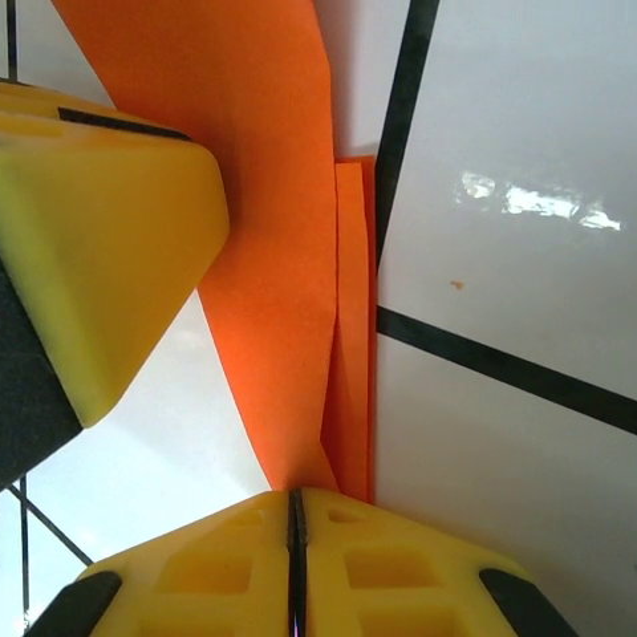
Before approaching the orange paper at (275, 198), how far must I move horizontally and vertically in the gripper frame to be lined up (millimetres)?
4 to the left and 53 up
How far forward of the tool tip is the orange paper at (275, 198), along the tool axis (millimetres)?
14
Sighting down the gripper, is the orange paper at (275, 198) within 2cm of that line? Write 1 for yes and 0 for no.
0
